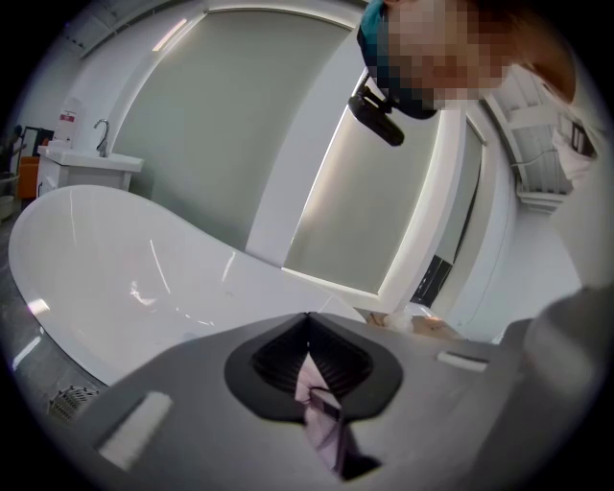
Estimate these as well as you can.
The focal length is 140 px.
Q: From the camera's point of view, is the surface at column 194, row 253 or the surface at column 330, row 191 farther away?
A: surface at column 330, row 191
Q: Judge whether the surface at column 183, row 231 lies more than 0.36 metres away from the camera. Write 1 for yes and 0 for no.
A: 1
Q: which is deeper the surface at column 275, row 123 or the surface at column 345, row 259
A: surface at column 345, row 259
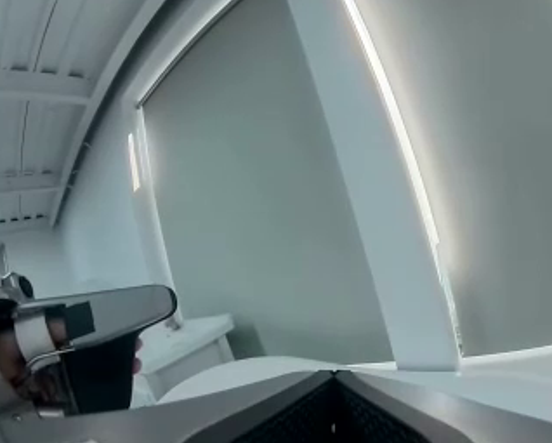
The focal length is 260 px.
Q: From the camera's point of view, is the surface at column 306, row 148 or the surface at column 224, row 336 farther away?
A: surface at column 224, row 336
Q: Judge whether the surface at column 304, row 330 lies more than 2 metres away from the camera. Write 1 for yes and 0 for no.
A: 0
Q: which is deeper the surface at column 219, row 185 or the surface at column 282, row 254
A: surface at column 219, row 185
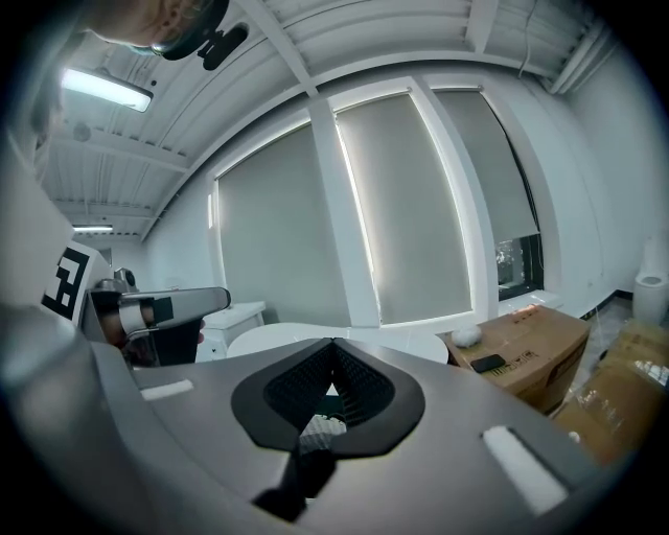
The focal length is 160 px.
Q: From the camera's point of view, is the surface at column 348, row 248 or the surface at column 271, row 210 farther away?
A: surface at column 271, row 210
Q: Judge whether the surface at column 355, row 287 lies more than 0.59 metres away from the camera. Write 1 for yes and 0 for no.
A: 1
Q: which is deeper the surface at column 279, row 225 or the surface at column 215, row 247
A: surface at column 215, row 247
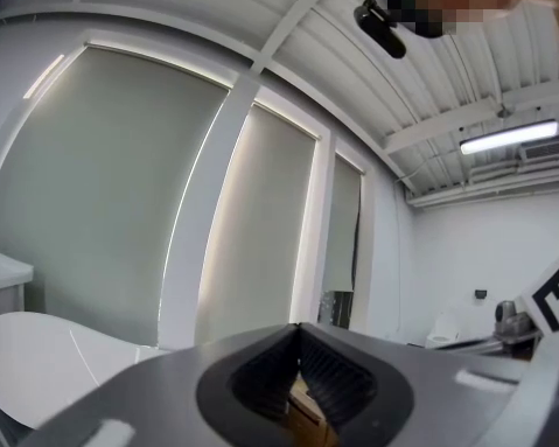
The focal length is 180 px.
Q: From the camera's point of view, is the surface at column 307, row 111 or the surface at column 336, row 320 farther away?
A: surface at column 336, row 320
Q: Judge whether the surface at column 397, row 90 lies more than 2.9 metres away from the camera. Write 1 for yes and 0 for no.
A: 0
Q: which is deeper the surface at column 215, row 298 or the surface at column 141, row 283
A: surface at column 215, row 298
